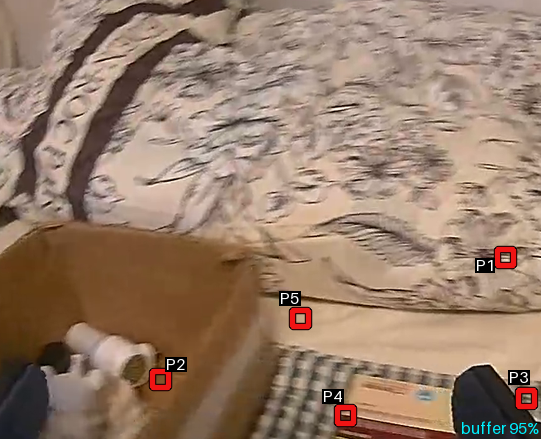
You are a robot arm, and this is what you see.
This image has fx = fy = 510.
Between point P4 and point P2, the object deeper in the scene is point P2.
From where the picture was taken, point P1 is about 18.7 in away.
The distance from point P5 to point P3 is 9.8 in.
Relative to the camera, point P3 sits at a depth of 15.6 in.
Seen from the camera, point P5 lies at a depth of 21.1 in.
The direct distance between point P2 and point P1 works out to 14.0 in.
